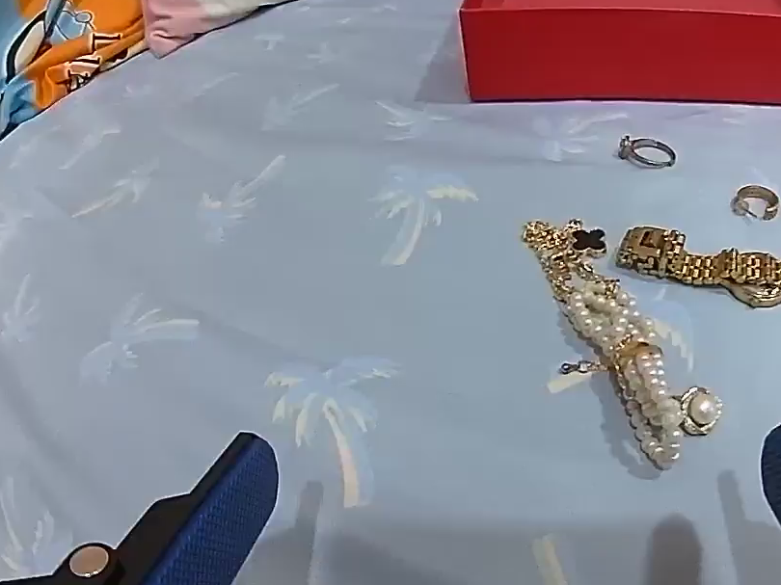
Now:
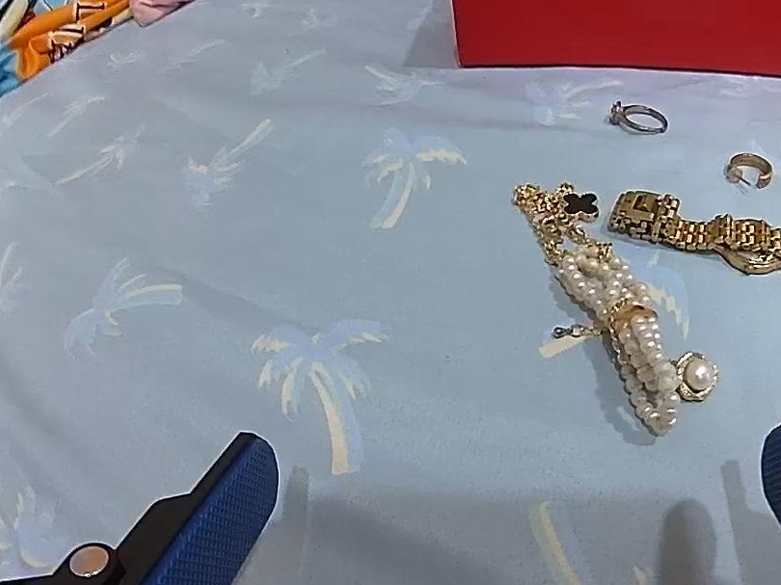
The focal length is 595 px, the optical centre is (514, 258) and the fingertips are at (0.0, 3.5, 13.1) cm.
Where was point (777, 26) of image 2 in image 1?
out of view
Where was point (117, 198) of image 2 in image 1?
[131, 231]
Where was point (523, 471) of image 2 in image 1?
[527, 504]
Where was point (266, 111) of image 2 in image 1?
[279, 146]
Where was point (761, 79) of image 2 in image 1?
[768, 108]
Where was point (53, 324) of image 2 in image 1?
[70, 356]
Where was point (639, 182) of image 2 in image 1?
[646, 217]
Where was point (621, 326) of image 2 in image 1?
[627, 362]
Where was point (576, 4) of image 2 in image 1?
[582, 38]
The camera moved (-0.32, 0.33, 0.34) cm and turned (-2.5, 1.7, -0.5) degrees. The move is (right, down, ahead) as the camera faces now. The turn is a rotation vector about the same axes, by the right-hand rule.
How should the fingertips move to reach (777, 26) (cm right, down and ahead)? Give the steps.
Match in image 1: out of view, so can't triangulate
Depth ≈ 25.8 cm
Right of the camera ≈ 13.0 cm
Down from the camera ≈ -11.5 cm
Offset = (right, down, depth) - fingertips = (13.0, -11.5, 25.8) - (0.0, 3.5, 13.1) = (13.0, -15.0, 12.7) cm
If I closed now, would that point be between the fingertips? no
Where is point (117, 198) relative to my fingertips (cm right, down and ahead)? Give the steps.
Match in image 1: (131, 231)
Lens distortion: too large to triangulate
Depth ≈ 22.6 cm
Right of the camera ≈ -18.1 cm
Down from the camera ≈ -2.7 cm
Offset = (right, down, depth) - fingertips = (-18.1, -2.7, 22.6) - (0.0, 3.5, 13.1) = (-18.1, -6.2, 9.5) cm
If I closed now, would that point be between the fingertips? no
